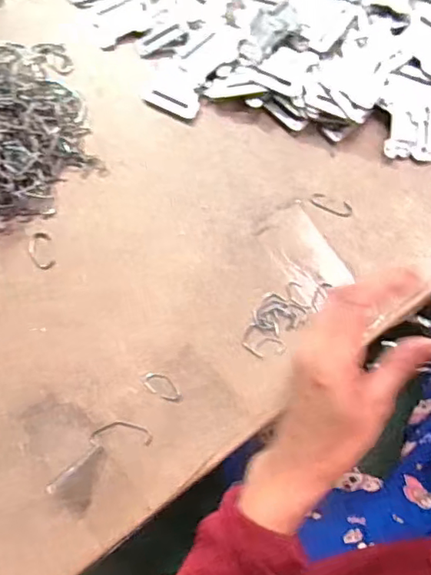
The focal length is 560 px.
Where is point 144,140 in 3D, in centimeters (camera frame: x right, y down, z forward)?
(-5.8, -12.9, 52.0)

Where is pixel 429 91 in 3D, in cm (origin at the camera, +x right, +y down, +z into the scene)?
(18.9, -17.0, 47.3)

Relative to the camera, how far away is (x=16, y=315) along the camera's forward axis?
502mm

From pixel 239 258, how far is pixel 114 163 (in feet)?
0.467

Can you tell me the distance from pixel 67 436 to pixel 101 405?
0.119ft

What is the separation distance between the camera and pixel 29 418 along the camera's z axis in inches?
18.97

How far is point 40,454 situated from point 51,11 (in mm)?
400

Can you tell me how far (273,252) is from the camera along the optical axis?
47.9 centimetres

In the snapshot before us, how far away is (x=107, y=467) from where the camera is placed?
463 millimetres

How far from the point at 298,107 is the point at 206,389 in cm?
25.2

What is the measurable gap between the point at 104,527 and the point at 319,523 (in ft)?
0.655

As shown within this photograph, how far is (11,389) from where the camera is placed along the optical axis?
49.0 cm

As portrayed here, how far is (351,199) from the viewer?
47.8 centimetres

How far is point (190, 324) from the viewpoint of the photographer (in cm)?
47.5

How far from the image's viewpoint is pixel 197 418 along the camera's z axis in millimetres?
459

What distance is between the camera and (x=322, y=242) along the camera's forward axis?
18.56 inches

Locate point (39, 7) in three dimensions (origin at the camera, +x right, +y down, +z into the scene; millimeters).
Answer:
(-156, -258, 563)
